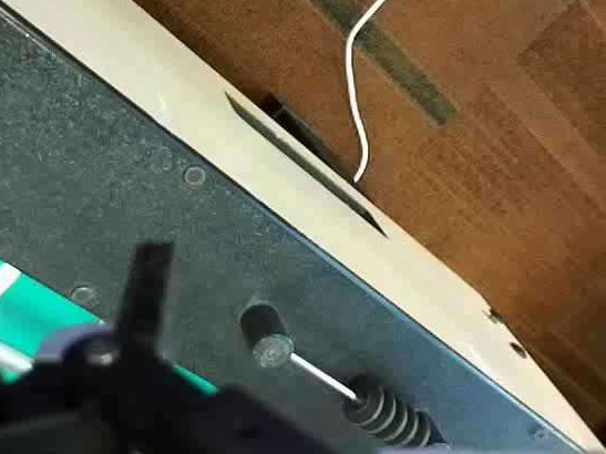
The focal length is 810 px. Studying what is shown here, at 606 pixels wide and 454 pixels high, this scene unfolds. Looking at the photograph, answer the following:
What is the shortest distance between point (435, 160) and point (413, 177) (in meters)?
0.06

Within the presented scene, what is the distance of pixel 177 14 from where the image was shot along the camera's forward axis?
4.512ft

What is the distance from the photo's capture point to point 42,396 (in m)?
0.11

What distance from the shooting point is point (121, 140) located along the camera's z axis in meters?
0.44

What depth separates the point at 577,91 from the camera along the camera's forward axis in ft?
5.99

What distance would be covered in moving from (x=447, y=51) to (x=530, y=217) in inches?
20.88

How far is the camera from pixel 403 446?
608mm

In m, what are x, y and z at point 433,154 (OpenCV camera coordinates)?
(0.282, -0.159, 1.788)

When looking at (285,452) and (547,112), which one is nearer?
(285,452)

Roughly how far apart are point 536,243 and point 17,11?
5.900 ft

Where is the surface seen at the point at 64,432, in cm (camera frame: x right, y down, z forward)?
(-3.3, 2.8, 11.1)

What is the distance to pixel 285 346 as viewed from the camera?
0.52 meters

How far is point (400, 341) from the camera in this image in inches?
22.84

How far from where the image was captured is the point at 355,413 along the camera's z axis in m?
0.58

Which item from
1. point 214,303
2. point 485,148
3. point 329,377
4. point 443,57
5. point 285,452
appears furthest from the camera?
point 485,148

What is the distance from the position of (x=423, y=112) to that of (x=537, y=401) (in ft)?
3.58

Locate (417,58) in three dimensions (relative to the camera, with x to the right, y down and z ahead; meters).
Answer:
(0.227, -0.341, 1.640)

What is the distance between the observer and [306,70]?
1.52 meters

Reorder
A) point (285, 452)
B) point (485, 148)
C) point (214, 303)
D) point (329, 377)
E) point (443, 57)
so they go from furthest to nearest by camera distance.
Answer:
point (485, 148) → point (443, 57) → point (329, 377) → point (214, 303) → point (285, 452)

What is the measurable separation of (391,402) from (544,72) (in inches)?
52.81

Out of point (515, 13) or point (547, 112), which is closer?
point (515, 13)

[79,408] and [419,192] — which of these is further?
[419,192]
